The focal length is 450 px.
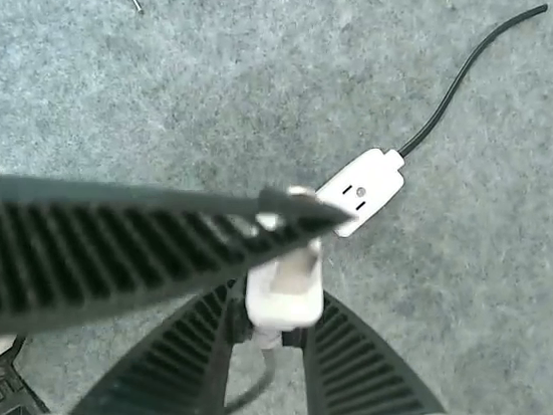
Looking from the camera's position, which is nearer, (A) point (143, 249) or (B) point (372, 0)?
(A) point (143, 249)

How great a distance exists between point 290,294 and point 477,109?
0.221m

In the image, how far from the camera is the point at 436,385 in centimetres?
28.1

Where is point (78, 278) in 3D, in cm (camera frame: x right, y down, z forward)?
(-2.7, 1.0, 6.3)

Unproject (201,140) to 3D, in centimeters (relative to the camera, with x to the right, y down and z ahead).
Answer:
(-4.4, -3.9, 26.7)

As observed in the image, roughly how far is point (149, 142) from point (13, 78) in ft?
0.262

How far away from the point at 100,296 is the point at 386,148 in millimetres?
234

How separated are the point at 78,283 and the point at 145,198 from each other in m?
0.014

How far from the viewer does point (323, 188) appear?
10.15 inches

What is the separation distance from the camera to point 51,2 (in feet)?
0.852

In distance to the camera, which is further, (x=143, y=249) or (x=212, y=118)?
(x=212, y=118)

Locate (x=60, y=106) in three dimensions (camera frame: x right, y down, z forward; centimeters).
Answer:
(-12.1, -5.7, 26.3)

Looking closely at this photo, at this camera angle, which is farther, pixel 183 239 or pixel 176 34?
pixel 176 34

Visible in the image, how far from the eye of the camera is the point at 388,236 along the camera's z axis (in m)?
0.275

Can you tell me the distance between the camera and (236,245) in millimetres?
69

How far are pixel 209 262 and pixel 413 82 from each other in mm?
239

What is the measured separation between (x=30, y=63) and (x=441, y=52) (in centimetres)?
23.7

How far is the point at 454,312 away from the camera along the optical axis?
0.278 metres

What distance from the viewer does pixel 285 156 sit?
27.0cm

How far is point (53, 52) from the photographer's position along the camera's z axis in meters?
0.261

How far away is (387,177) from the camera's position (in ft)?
0.838
